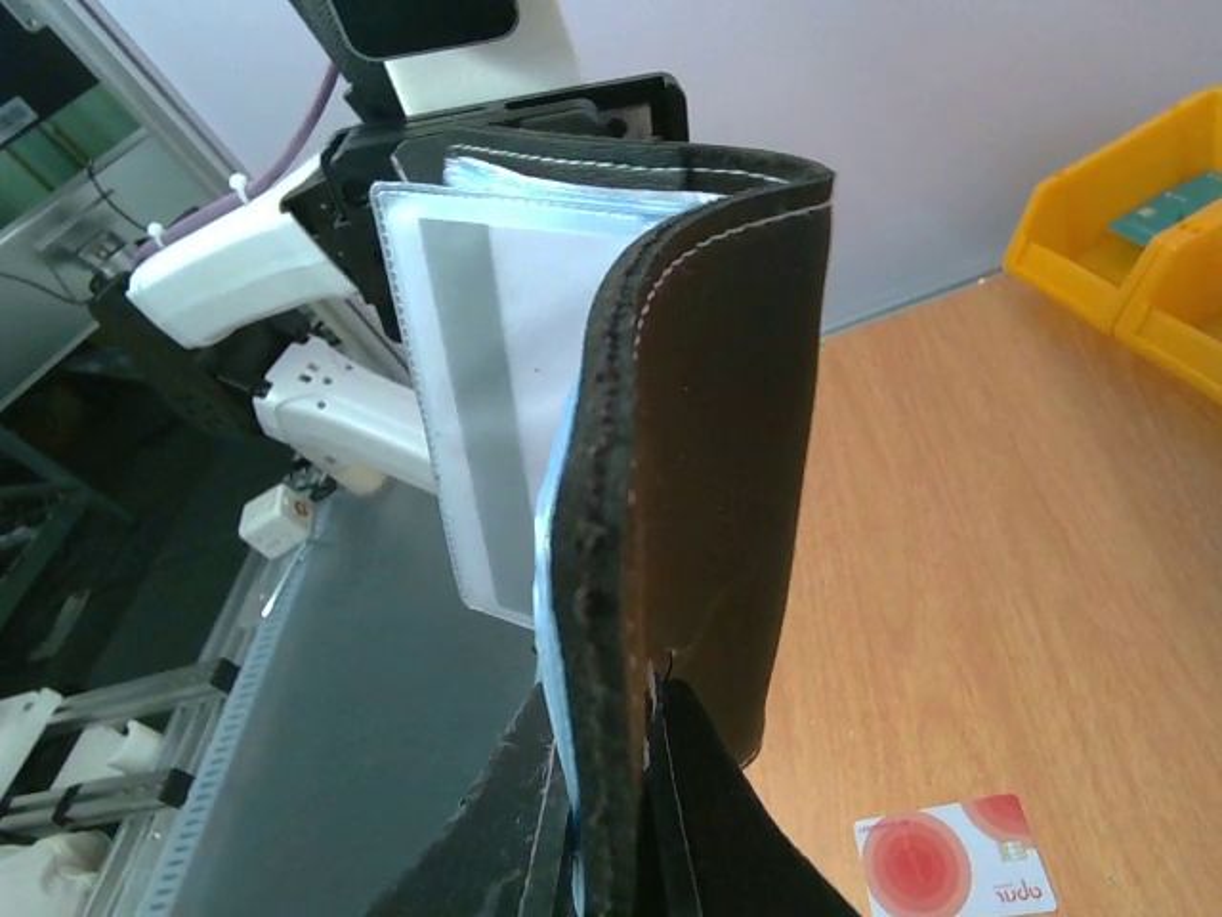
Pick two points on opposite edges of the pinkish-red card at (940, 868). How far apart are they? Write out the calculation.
True span ≈ 8.4 cm
Edge pixels: (868, 882), (1037, 851)
Span in the image = √((1037 - 868)² + (882 - 851)²) = 172 px
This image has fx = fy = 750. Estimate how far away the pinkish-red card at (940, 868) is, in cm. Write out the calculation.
Depth = focal length · true span / span in the image = 750 · 8.4 / 172 = 36.6 cm
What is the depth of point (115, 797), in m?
0.705
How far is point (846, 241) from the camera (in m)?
0.702
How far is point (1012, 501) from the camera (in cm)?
49.0
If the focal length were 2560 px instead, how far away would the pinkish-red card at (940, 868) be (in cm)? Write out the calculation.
Depth = focal length · true span / span in the image = 2560 · 8.4 / 172 = 125.0 cm
